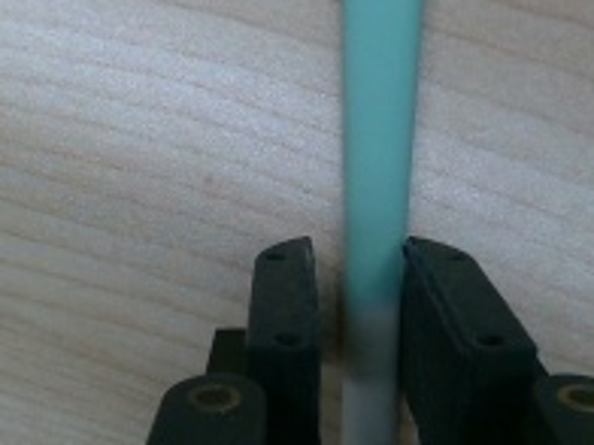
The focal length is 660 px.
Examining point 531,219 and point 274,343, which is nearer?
point 274,343

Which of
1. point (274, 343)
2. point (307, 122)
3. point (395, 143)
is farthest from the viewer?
point (307, 122)

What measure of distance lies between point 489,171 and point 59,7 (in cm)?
8.0

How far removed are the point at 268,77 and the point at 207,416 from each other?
2.60 inches

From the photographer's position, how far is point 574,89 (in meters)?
0.112

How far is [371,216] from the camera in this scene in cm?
9.2

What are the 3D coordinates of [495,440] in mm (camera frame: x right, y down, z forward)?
(23, 25, 74)

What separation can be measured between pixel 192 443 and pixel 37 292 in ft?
0.209

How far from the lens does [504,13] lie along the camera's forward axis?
0.113 meters

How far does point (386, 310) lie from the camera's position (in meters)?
0.093

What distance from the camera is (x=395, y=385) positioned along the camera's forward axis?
9.5 centimetres

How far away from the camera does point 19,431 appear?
11.3cm

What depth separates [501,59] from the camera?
0.112m

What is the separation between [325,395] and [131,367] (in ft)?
0.119

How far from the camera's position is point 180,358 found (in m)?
0.113

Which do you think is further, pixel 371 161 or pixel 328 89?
pixel 328 89

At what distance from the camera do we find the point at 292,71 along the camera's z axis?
0.114 meters

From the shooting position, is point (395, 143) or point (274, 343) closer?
point (274, 343)

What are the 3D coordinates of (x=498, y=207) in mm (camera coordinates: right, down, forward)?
(34, -2, 111)

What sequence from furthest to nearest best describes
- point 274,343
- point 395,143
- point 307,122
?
point 307,122 → point 395,143 → point 274,343

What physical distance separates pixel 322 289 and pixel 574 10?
0.214ft

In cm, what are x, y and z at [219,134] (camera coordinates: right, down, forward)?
(-1.3, -1.5, 11.4)
